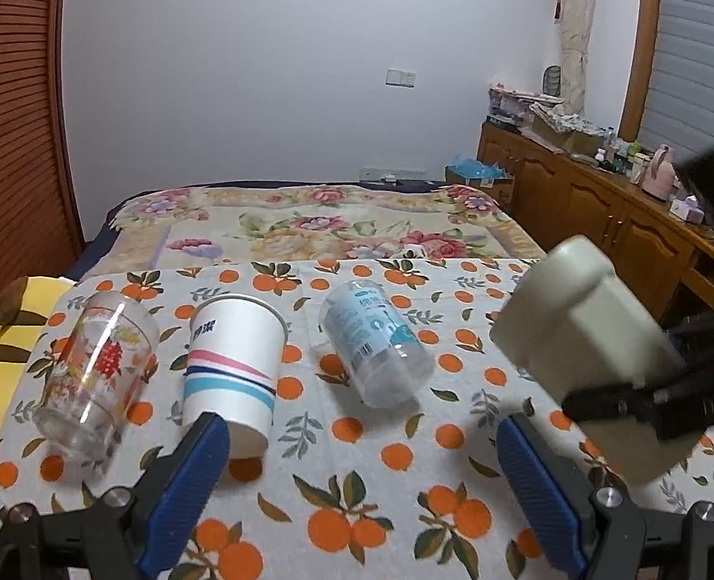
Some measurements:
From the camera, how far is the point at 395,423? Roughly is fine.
25 cm
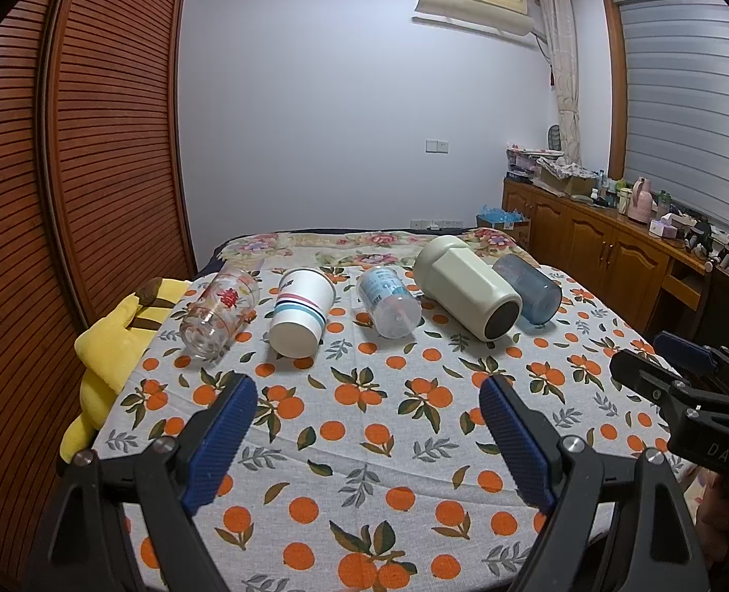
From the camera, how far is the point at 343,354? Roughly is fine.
34 cm
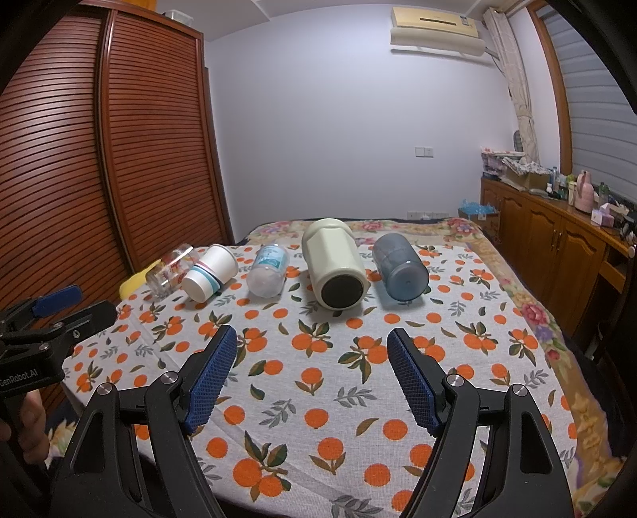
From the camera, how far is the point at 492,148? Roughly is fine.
166 cm
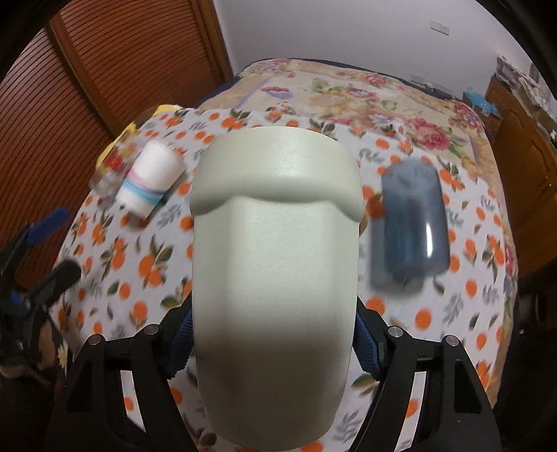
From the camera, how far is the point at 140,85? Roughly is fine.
59 cm
